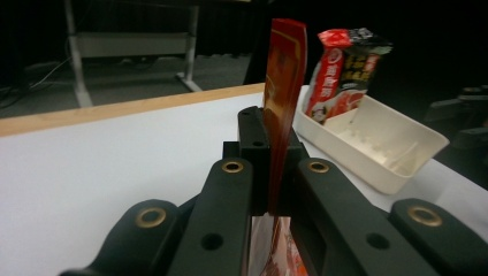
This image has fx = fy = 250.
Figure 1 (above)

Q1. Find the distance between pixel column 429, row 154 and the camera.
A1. 0.437 meters

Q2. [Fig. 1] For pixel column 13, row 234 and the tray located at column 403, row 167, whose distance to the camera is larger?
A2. the tray located at column 403, row 167

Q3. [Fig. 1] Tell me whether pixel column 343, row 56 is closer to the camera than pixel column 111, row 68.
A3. yep

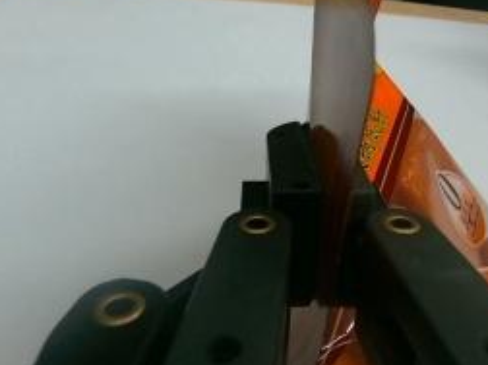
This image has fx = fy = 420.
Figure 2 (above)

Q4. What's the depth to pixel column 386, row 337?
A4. 0.070 meters

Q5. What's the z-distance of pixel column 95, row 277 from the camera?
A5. 0.187 meters

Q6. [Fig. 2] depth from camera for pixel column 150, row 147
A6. 0.244 meters

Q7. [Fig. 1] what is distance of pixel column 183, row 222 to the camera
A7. 0.064 meters

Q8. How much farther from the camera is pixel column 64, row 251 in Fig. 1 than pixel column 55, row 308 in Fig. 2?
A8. 0.069 meters

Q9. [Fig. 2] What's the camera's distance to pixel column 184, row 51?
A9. 0.314 meters

